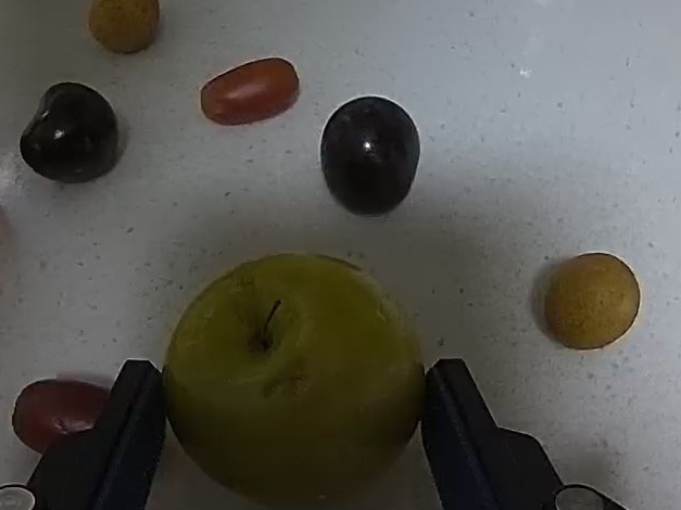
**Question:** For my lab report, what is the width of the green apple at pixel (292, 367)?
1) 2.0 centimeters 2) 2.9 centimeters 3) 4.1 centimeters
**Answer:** 3

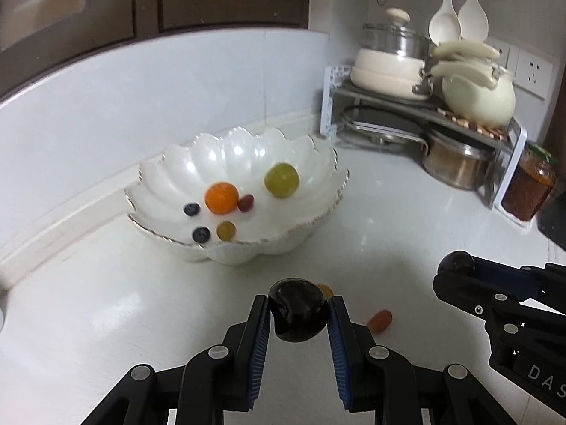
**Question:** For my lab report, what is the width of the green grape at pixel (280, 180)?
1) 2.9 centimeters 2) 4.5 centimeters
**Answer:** 2

